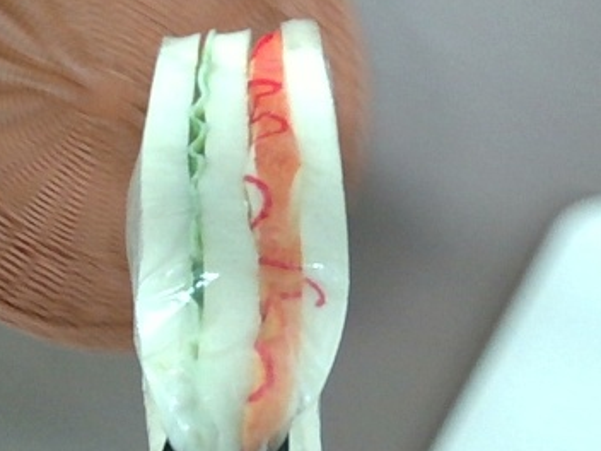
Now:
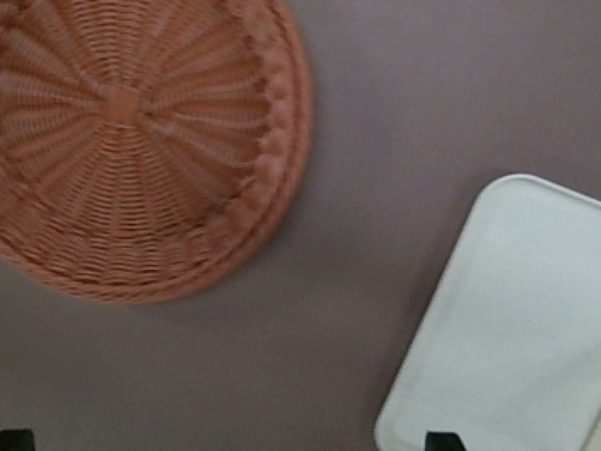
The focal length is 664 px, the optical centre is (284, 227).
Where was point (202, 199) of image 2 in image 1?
hidden
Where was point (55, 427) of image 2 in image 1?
out of view
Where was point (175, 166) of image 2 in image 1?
hidden
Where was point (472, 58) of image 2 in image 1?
[562, 53]
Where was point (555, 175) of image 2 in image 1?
out of view
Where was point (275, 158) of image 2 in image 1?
hidden
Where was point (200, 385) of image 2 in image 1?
hidden
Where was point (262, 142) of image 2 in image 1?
hidden
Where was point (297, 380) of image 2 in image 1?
hidden
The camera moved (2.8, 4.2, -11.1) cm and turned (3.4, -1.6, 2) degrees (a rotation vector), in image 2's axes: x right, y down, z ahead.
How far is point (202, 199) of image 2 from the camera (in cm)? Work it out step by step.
In image 1: hidden, so can't triangulate
Estimated depth ≈ 52.4 cm
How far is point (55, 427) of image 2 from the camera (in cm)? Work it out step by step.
In image 1: out of view, so can't triangulate
Estimated depth ≈ 59.5 cm
